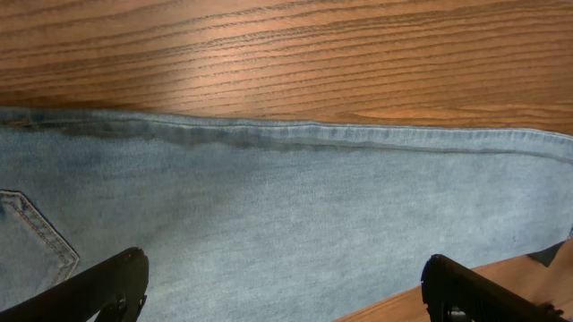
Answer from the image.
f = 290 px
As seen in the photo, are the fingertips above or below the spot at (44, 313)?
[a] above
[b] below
a
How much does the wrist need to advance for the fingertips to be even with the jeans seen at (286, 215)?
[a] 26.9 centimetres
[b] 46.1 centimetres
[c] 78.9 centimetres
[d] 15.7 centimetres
d
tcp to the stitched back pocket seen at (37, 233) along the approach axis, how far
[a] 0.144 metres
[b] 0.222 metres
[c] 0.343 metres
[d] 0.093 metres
d
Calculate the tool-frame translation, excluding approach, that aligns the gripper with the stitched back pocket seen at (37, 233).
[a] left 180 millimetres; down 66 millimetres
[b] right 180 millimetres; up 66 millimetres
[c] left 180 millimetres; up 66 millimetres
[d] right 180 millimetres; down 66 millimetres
a
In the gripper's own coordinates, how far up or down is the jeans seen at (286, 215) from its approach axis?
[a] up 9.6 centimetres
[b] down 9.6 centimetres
b
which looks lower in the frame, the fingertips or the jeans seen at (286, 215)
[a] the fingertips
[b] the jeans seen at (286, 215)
a
